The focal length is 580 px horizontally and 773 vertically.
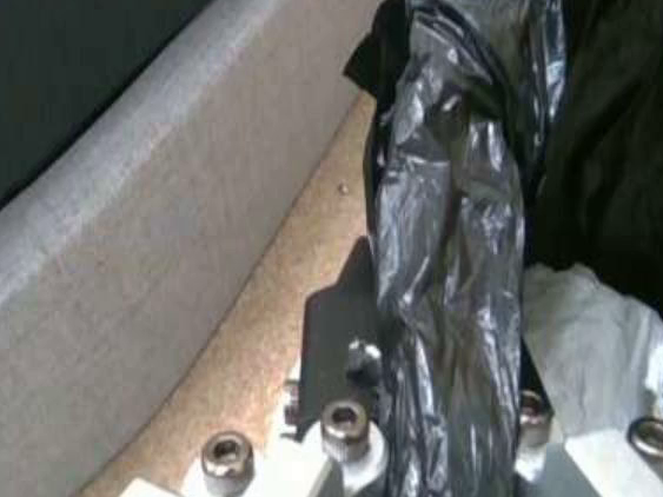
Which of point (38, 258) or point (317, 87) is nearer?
point (38, 258)

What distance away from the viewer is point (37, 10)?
32.8 centimetres

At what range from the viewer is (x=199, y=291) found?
1.636 ft

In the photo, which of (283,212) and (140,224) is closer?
(140,224)

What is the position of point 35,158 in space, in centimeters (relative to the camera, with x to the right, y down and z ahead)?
(-18.7, -4.3, 35.8)

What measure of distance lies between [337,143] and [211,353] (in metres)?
0.220

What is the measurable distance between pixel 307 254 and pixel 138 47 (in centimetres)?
24.1

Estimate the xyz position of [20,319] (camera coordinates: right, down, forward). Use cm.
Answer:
(-19.6, 3.4, 35.4)

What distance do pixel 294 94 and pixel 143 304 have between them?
0.195m

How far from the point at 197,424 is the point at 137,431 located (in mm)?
56

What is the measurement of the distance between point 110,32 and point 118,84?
1.11 inches

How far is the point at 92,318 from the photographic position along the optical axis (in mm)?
402

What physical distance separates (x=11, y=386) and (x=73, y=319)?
0.052 m

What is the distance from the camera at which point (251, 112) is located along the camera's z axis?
0.472m

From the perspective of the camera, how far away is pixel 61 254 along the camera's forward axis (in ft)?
1.168

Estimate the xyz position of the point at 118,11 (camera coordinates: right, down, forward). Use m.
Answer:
(-0.137, -0.114, 0.370)

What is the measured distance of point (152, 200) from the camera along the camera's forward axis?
405 millimetres

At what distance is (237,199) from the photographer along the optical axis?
0.496 m

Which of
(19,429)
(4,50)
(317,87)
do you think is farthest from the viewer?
(317,87)

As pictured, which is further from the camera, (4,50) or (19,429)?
(19,429)

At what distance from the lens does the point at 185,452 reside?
0.509m

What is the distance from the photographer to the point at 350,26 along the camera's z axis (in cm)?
57.9

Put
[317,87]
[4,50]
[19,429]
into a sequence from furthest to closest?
[317,87] > [19,429] > [4,50]
